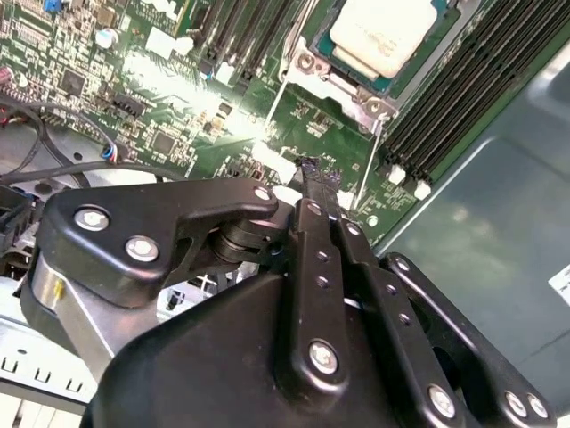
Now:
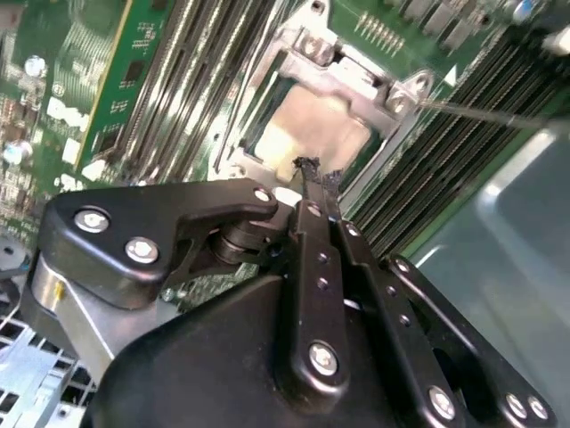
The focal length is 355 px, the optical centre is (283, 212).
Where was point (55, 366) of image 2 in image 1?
hidden
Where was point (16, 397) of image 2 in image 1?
hidden
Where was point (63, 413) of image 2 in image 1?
hidden
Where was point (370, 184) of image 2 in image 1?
[430, 73]
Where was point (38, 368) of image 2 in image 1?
hidden
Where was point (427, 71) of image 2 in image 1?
out of view
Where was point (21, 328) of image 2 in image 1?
hidden
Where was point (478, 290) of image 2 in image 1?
[536, 158]
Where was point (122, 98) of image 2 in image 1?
out of view
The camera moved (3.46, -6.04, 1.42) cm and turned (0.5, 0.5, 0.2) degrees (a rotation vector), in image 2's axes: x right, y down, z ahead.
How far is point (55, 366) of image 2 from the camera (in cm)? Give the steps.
Same point in image 1: hidden, so can't triangulate
Depth ≈ 22.4 cm
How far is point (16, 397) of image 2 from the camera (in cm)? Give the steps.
Same point in image 1: hidden, so can't triangulate
Depth ≈ 20.2 cm
